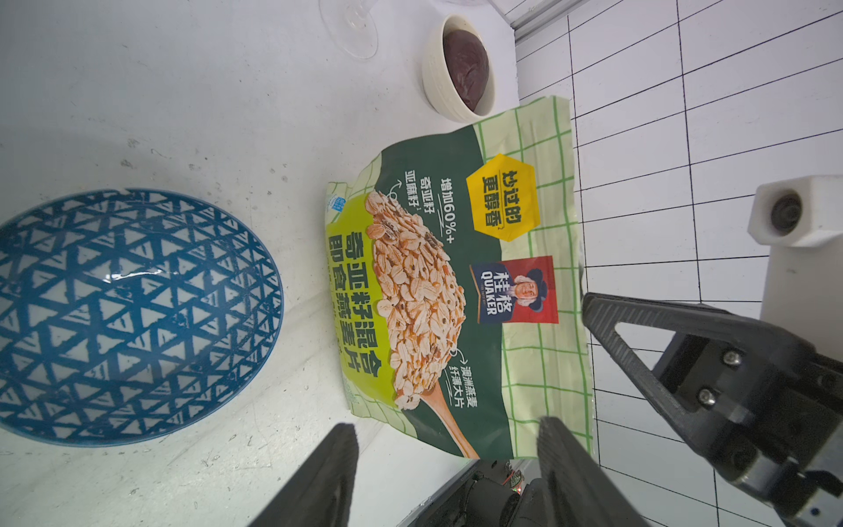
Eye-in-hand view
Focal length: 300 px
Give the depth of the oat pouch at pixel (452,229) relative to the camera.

194 mm.

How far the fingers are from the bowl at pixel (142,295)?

197 mm.

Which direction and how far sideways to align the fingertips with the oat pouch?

14 mm right.

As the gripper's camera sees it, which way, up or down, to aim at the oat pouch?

Up.

